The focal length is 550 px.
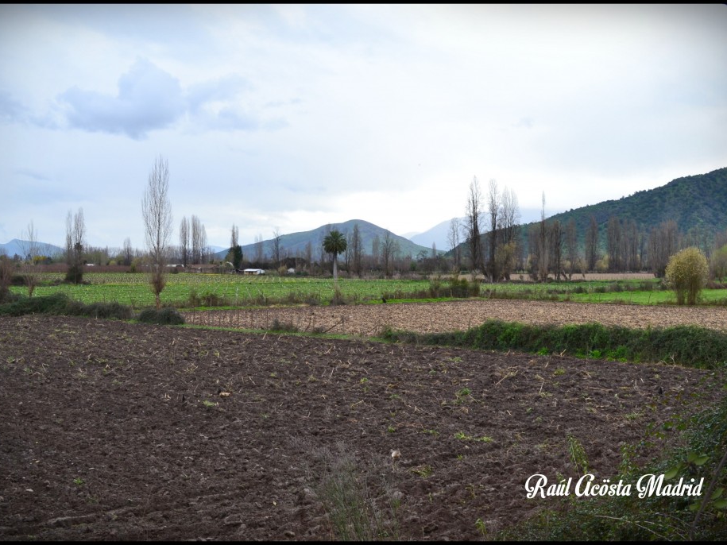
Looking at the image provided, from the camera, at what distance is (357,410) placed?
30.0 feet

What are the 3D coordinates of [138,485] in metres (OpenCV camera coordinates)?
(-2.43, 2.30, 5.94)

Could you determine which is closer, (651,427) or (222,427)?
(651,427)

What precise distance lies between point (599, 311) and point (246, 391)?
20899 mm

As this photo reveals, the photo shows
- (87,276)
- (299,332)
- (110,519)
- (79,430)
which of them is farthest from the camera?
(87,276)

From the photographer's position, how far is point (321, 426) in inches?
326

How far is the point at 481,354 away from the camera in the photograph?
47.6 feet

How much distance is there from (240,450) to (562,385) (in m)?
6.49

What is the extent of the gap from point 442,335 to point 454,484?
11.1 m

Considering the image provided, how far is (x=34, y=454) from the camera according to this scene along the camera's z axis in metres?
6.72

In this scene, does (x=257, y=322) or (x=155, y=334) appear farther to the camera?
(x=257, y=322)

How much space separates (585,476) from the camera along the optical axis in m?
5.47

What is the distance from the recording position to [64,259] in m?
68.9

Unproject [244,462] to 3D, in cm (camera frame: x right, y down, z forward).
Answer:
(-145, 232, 672)

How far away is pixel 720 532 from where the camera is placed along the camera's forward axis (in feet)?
10.5

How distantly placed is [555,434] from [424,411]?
2.17 meters

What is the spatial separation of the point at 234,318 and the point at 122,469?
17.3 m

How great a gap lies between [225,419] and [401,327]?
458 inches

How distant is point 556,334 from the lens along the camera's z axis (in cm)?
1506

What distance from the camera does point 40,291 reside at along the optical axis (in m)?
36.4

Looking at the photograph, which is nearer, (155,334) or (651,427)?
(651,427)

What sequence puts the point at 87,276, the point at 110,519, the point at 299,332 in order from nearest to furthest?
1. the point at 110,519
2. the point at 299,332
3. the point at 87,276

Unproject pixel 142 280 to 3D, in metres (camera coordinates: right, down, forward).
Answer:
(-22.22, 0.78, 55.33)
